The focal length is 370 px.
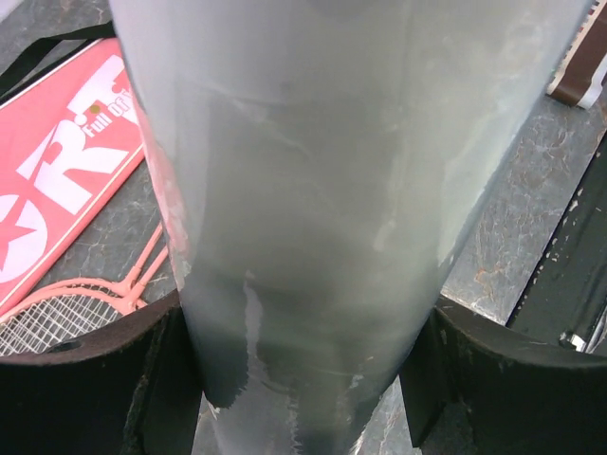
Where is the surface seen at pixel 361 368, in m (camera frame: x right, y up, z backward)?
(0.012, -0.033, -0.088)

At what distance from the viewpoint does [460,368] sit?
0.263ft

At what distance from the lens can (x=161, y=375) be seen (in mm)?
87

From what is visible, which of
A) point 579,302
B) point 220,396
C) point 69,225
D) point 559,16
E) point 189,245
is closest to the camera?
point 559,16

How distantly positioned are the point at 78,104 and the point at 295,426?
0.451 m

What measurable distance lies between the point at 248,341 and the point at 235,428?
0.045m

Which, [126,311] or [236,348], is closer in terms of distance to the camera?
[236,348]

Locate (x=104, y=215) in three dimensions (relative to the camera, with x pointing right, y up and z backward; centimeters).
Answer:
(-21.6, 1.4, -39.1)

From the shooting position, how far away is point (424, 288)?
80mm

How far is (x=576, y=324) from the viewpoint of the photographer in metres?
0.324

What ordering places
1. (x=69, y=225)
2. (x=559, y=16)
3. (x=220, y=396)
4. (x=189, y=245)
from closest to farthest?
(x=559, y=16)
(x=189, y=245)
(x=220, y=396)
(x=69, y=225)

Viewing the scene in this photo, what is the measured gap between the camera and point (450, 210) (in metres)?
0.066

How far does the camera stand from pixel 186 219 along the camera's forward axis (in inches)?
2.76

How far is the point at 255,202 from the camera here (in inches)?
2.39

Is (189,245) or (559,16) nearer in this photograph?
(559,16)

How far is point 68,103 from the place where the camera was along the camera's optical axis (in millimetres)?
418

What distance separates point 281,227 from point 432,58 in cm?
3.4

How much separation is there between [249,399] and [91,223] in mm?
367

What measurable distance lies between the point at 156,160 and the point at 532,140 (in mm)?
413

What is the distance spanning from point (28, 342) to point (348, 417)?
37.0cm

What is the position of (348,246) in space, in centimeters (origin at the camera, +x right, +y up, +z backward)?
(0.7, -0.3, -6.5)

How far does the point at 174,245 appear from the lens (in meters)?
0.080
